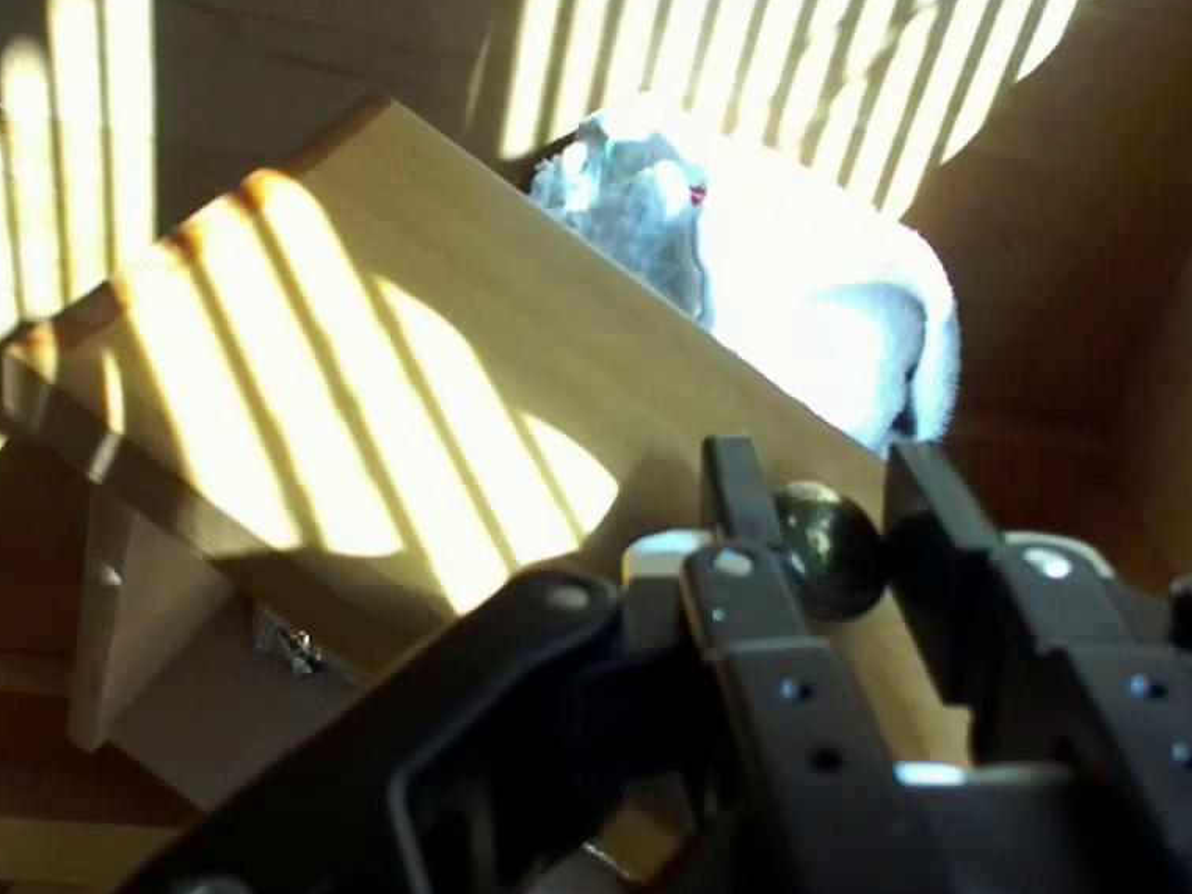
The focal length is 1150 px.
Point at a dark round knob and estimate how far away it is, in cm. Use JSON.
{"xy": [836, 562], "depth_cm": 16.0}
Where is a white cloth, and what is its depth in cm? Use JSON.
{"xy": [800, 275], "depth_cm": 35.1}
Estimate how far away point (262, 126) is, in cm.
34.4
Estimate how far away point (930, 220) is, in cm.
37.7
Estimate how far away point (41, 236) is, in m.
0.360
